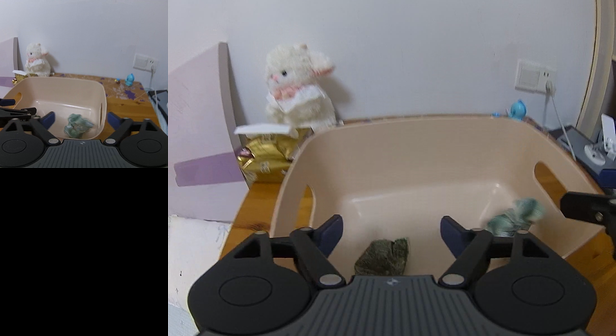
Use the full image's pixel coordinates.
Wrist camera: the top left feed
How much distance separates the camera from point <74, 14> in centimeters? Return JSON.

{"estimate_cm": 41.9}

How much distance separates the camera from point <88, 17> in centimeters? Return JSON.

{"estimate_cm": 42.2}

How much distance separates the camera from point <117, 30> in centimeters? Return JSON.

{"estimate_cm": 43.2}

